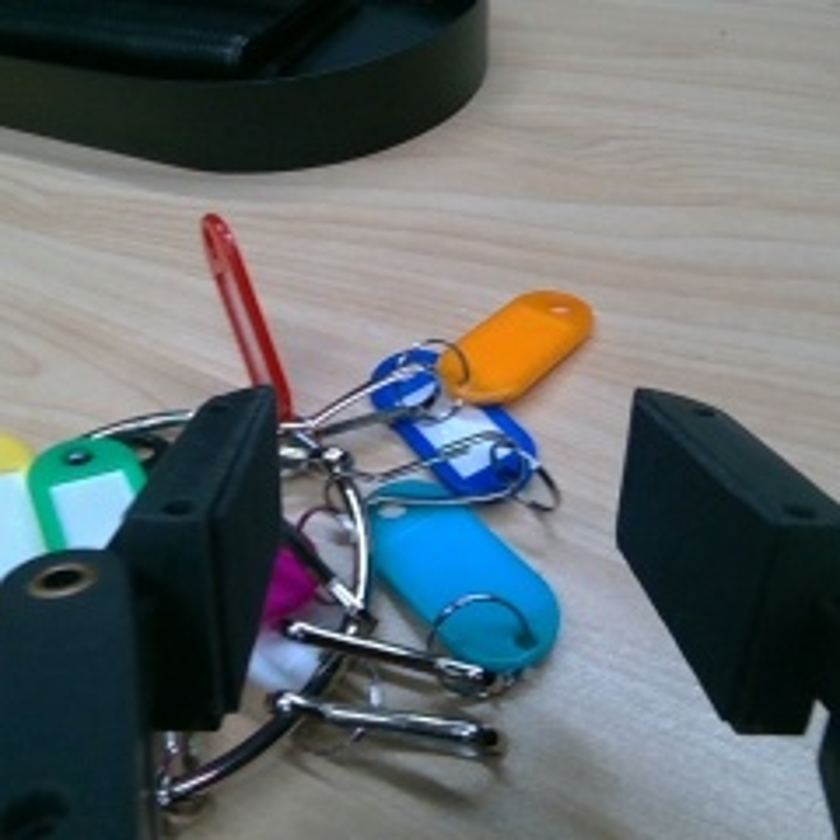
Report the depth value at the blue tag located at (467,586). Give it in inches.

approx. 5.3 inches

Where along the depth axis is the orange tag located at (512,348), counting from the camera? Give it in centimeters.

approx. 17.7 centimeters

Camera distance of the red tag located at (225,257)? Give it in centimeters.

approx. 15.8 centimeters

